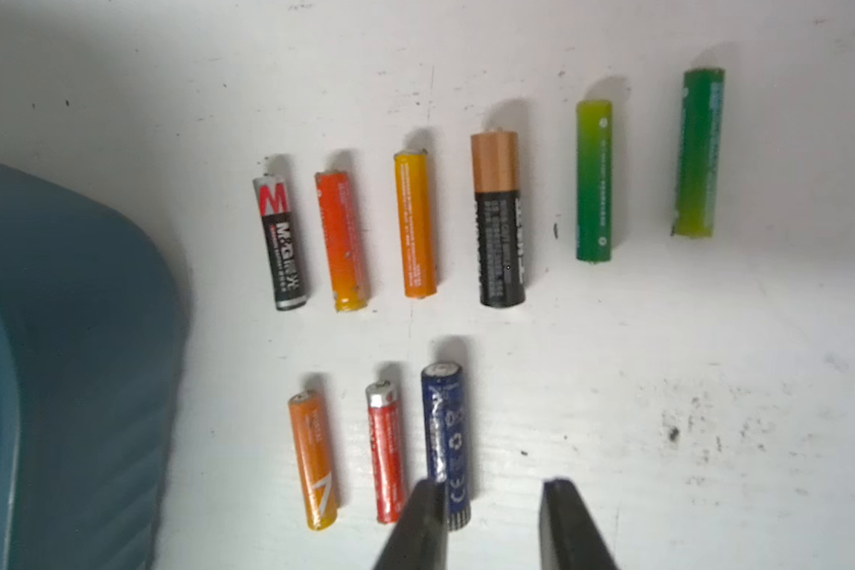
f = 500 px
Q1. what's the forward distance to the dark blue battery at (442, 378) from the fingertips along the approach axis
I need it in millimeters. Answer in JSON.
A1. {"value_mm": 57}

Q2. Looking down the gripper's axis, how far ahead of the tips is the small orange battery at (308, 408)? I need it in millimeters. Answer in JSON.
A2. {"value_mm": 63}

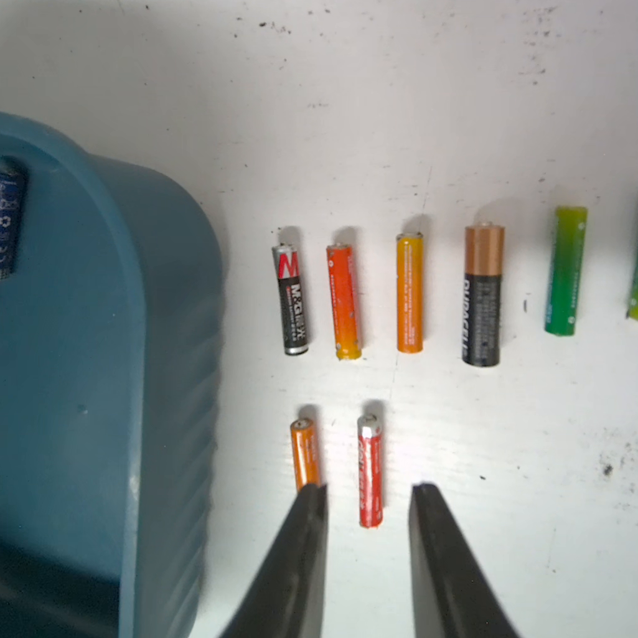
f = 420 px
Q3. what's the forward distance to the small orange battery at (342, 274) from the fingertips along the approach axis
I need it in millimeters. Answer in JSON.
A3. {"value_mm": 82}

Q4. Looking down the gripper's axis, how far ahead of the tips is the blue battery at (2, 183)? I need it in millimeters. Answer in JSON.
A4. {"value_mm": 115}

